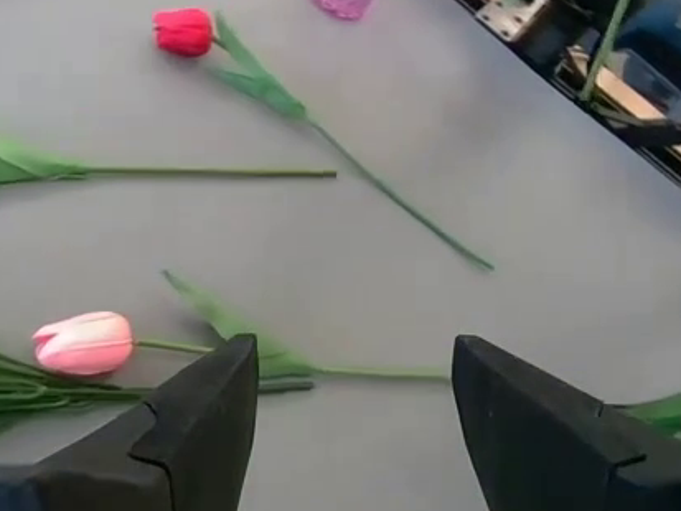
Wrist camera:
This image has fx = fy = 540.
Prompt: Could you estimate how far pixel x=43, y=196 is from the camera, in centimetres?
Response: 31.9 centimetres

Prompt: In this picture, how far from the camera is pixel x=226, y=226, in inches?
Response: 14.3 inches

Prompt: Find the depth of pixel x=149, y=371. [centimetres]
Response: 29.2 centimetres

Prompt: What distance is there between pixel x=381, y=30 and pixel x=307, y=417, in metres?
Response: 0.422 metres

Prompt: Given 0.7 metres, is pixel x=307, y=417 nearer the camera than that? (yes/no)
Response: Yes

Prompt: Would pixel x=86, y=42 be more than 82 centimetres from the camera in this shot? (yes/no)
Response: No

